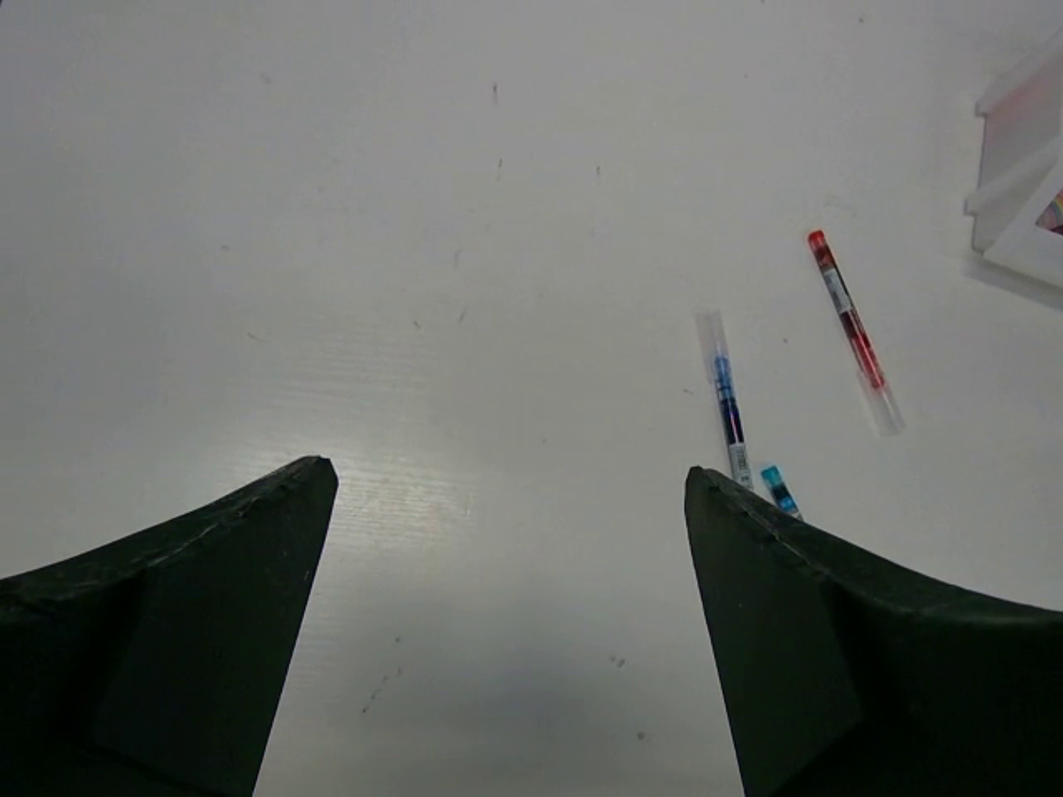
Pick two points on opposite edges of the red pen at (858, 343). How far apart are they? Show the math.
Real span ≈ 14.0 cm
Opposite edges: (815, 231), (893, 432)
Span in pixels = sqrt((893 - 815)^2 + (432 - 231)^2) = 216 px
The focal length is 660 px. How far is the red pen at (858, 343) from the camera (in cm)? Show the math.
Depth = focal length * real span / span in pixels = 660 * 14.0 / 216 = 42.8 cm
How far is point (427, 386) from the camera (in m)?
0.37
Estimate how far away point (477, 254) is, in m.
0.39
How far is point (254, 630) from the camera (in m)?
0.11
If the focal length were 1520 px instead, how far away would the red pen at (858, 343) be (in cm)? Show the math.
Depth = focal length * real span / span in pixels = 1520 * 14.0 / 216 = 98.5 cm
